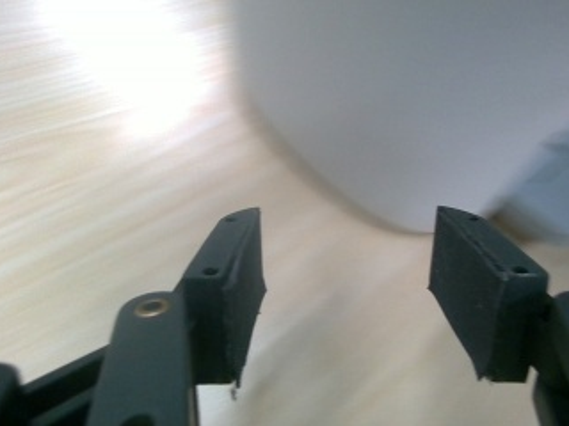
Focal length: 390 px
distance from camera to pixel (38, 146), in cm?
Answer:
19.3 centimetres
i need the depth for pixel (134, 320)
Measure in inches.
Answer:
2.6 inches
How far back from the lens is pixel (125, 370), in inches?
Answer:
2.2 inches
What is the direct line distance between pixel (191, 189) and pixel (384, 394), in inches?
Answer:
4.7 inches
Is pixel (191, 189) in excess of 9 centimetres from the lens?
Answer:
yes
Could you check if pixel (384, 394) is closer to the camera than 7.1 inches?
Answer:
yes
